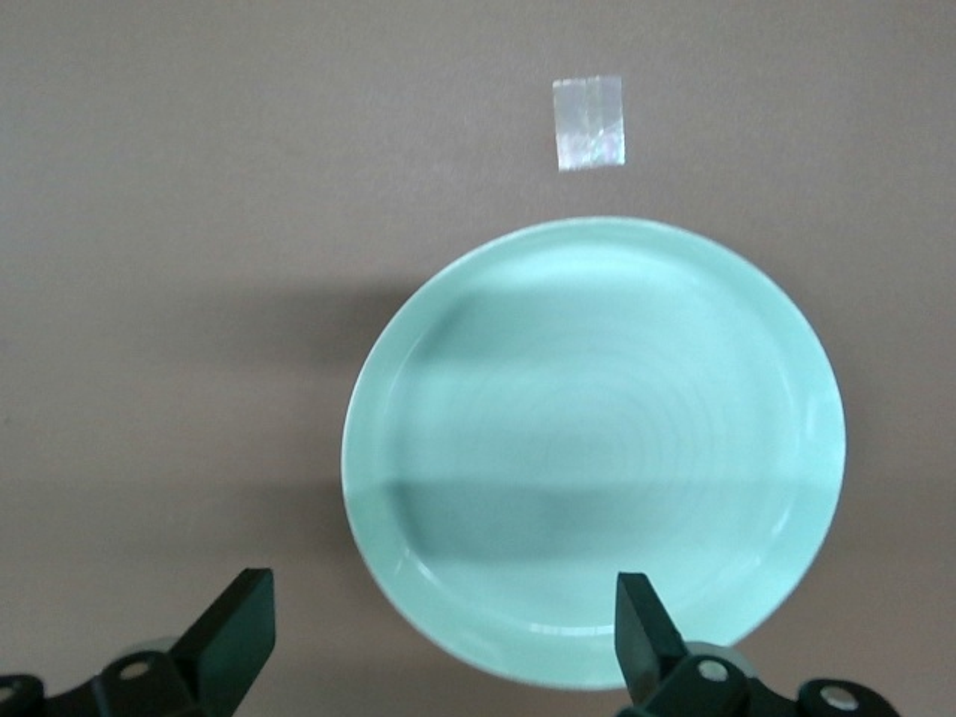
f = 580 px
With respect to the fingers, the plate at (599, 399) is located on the right.
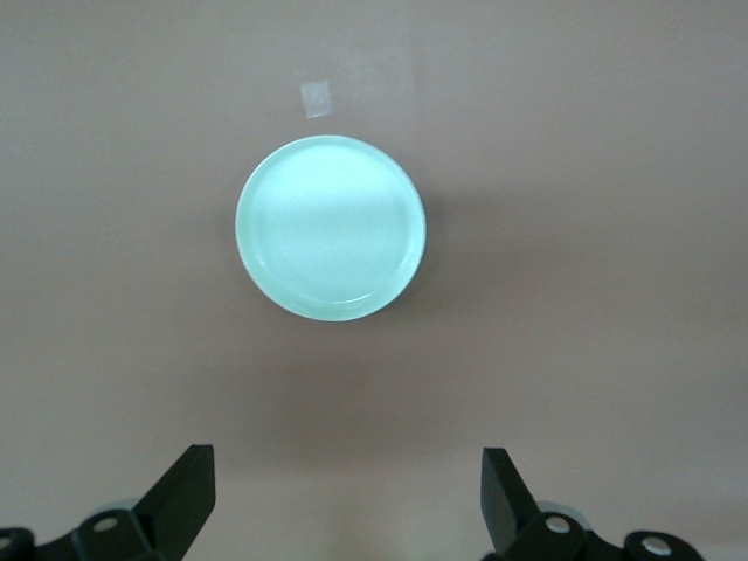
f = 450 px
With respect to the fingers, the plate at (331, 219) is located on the left.
